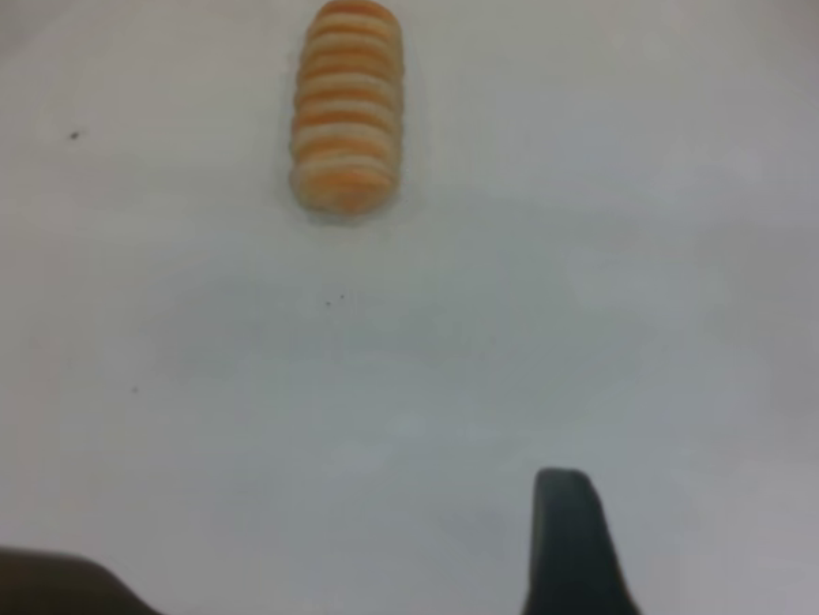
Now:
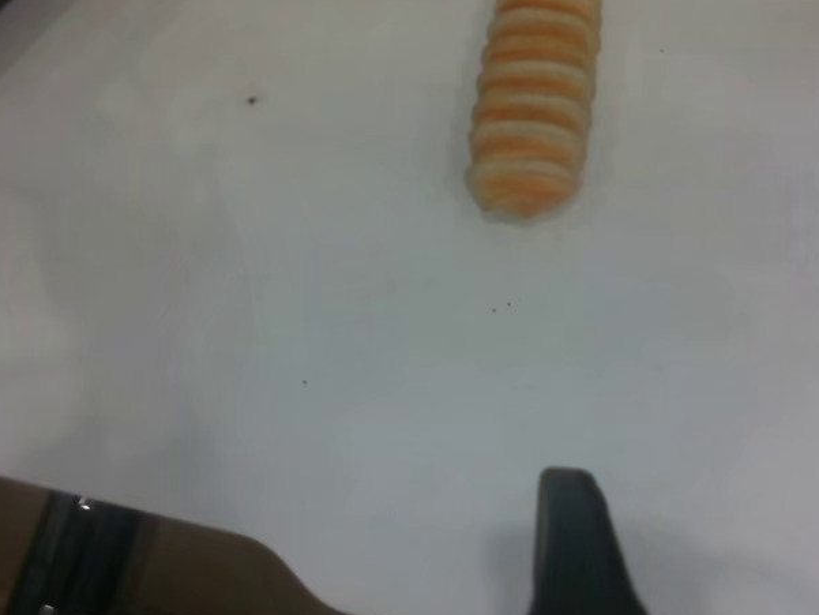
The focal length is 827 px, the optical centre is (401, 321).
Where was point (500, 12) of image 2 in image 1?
[310, 40]
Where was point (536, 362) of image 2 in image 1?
[374, 347]
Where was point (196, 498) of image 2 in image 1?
[19, 522]
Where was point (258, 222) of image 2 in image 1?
[83, 243]
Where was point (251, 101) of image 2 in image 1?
[73, 136]
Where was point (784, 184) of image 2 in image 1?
[580, 176]
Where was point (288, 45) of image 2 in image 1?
[110, 85]
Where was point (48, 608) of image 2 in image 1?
out of view
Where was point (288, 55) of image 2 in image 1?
[110, 93]
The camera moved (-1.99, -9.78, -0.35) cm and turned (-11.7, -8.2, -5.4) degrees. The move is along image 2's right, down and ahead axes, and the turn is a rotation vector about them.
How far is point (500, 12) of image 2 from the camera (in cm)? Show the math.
In image 1: (310, 40)
Lens distortion: small
Without the rotation = (310, 40) rotated by (11.7, 8.2, 5.4) degrees = (464, -167)
Shift in y = -167 − 12 = -179 px
Pixels from centre = -167 − 321 = -488 px
Depth = (focal length × move down − pixels from centre × move ahead) / shift = (827 × (-9.78) − (-488) × (-0.35)) / (-179) = (-8088.06 − 170.8) / (-179) = -8258.86 / (-179) = 46.1 cm
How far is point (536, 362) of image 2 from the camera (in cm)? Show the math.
In image 1: (374, 347)
Lens distortion: small
Without the rotation = (374, 347) rotated by (11.7, 8.2, 5.4) degrees = (499, 179)
Shift in y = 179 − 362 = -183 px
Pixels from centre = 179 − 321 = -142 px
Depth = (focal length × move down − pixels from centre × move ahead) / shift = (827 × (-9.78) − (-142) × (-0.35)) / (-183) = (-8088.06 − 49.7) / (-183) = -8137.76 / (-183) = 44.5 cm
